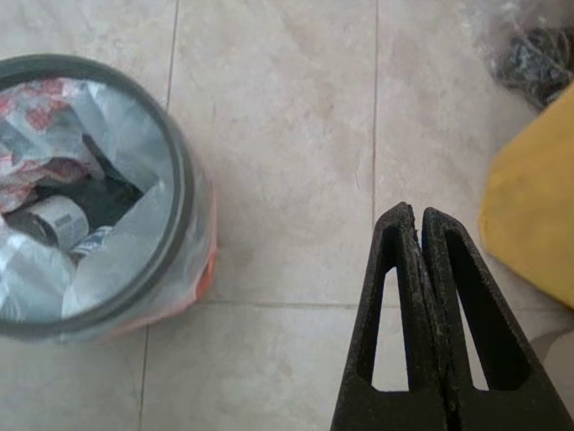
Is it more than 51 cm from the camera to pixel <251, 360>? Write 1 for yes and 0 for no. 1
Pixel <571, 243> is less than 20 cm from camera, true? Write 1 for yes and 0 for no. 0
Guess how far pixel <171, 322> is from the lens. Pixel <171, 322> sits about 76.6 cm away.
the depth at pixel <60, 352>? It's roughly 76.4 cm from the lens.
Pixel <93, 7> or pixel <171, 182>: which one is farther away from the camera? Probably pixel <93, 7>.
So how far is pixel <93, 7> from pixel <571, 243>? It comes to 75.4 cm.
